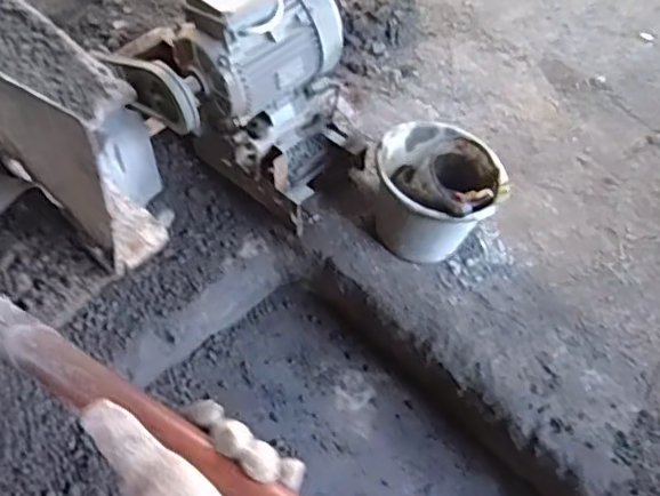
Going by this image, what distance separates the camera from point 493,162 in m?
1.283

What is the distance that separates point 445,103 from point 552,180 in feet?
1.086

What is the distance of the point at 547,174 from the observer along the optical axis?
1517 millimetres

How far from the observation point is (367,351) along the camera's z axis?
1.398 meters

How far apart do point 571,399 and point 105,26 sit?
1.380 m

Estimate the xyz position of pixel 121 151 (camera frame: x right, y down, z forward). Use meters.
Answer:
(-0.407, -0.189, 1.276)

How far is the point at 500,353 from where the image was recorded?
1226 millimetres

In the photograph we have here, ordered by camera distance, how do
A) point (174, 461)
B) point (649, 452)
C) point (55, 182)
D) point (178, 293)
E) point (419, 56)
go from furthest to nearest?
1. point (419, 56)
2. point (178, 293)
3. point (649, 452)
4. point (55, 182)
5. point (174, 461)

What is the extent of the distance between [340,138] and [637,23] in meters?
0.917

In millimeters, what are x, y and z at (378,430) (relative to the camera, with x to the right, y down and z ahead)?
(98, 369, 1323)

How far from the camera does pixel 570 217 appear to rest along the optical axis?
1.446m

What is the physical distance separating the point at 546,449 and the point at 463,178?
20.94 inches

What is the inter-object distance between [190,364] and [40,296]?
80.3 cm

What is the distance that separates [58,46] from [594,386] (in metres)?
1.167

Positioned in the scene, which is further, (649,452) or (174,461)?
(649,452)

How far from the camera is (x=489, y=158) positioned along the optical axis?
4.208 feet

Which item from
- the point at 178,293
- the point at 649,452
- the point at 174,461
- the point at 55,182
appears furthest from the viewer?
the point at 178,293

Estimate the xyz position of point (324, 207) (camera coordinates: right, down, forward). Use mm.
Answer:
(-11, -85, 1367)

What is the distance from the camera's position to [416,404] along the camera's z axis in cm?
135.2

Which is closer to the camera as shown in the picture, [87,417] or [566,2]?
[87,417]

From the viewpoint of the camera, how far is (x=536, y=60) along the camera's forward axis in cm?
168.1

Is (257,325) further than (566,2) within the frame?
No

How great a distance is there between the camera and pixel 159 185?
4.515ft
